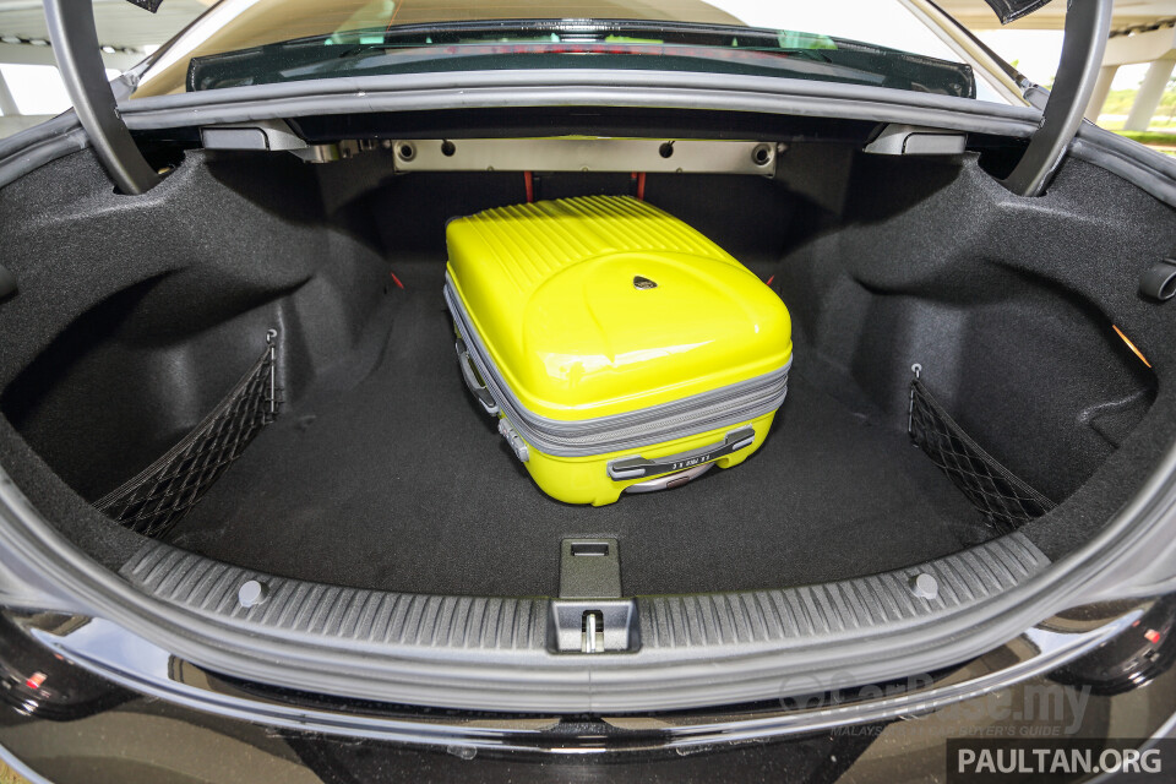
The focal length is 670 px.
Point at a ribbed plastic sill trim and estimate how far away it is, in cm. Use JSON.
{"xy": [532, 614], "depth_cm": 69.3}
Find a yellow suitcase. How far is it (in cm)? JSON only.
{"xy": [614, 343], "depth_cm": 88.1}
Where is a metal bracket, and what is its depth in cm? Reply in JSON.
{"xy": [587, 153], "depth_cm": 109.9}
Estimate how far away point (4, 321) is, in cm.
76.1
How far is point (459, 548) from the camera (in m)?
0.980
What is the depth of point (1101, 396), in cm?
85.9
